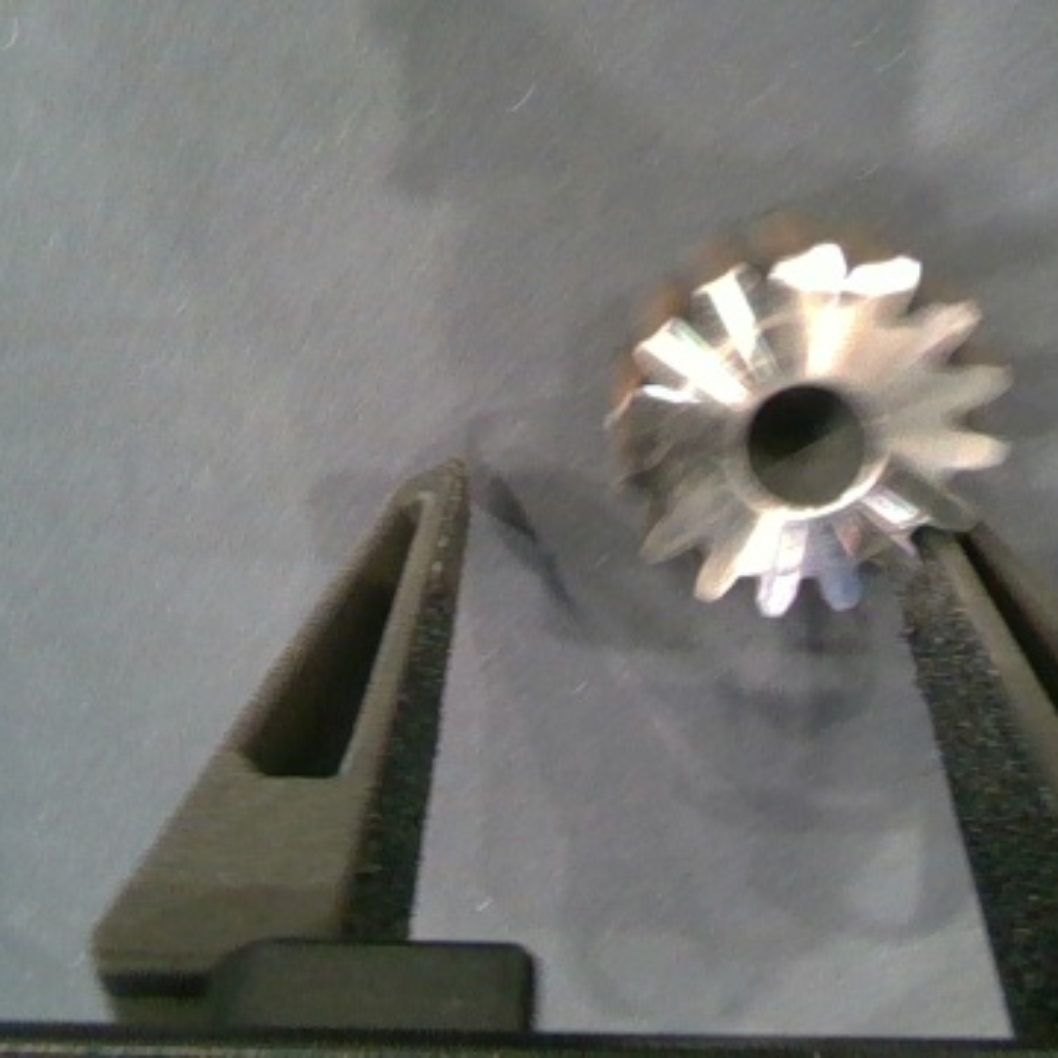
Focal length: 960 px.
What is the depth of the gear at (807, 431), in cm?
11.2
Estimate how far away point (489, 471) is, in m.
0.133
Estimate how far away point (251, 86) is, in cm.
11.1
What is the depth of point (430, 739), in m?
0.095
